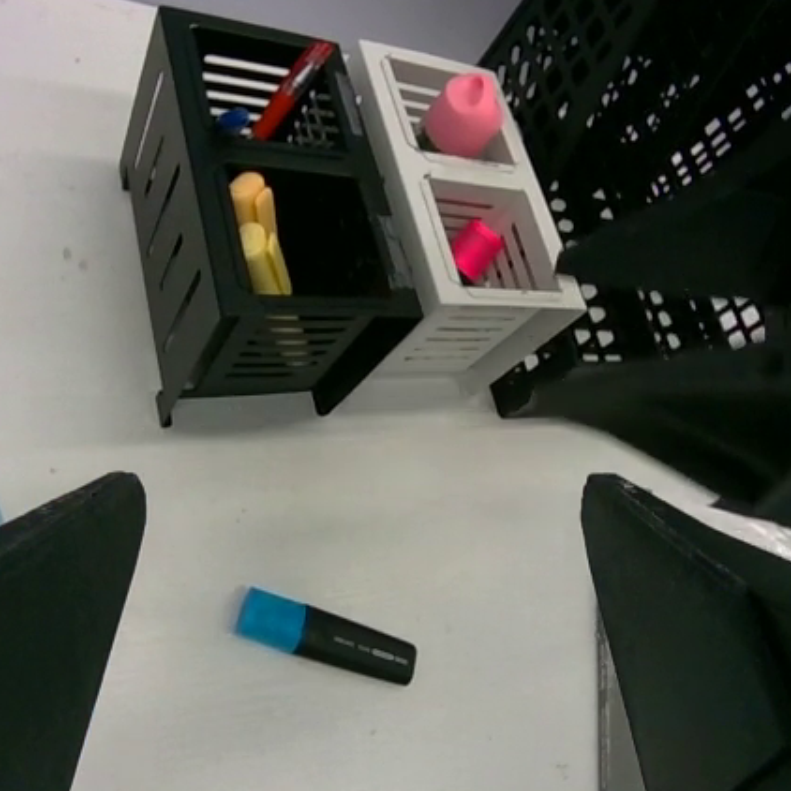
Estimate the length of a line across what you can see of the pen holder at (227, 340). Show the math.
Actual span ≈ 20.5 cm
Edges: (236, 23), (294, 390)
Apparent span = √((294 − 236)² + (390 − 23)²) = 372 px
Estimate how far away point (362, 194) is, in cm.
38.4
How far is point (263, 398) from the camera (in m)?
0.458
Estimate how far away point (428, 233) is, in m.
0.395
